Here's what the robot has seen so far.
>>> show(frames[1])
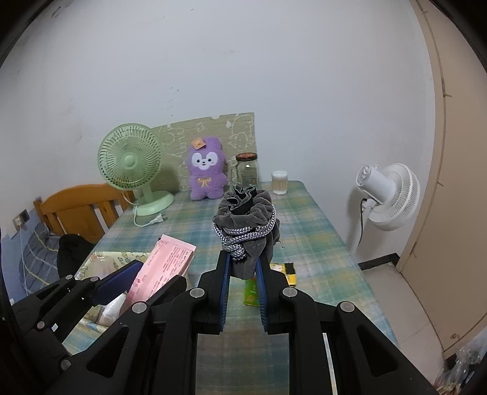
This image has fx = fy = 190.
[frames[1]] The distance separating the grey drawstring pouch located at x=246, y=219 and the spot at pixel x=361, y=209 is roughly 733 millimetres.
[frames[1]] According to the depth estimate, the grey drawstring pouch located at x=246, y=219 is 109 millimetres from the camera.
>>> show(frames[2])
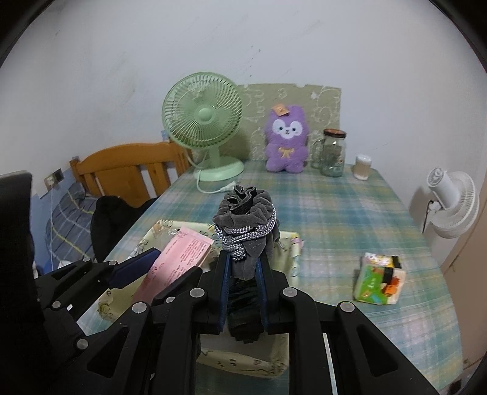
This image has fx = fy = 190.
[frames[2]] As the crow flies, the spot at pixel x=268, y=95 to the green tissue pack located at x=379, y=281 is 603 millimetres.
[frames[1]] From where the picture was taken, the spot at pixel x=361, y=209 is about 656 millimetres away.
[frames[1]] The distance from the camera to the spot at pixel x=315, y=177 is 747 millimetres.
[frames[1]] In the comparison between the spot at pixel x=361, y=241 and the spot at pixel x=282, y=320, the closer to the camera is the spot at pixel x=282, y=320.
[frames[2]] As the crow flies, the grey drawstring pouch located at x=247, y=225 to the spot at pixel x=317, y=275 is 220 millimetres.
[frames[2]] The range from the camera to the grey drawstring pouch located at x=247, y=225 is 109 millimetres.
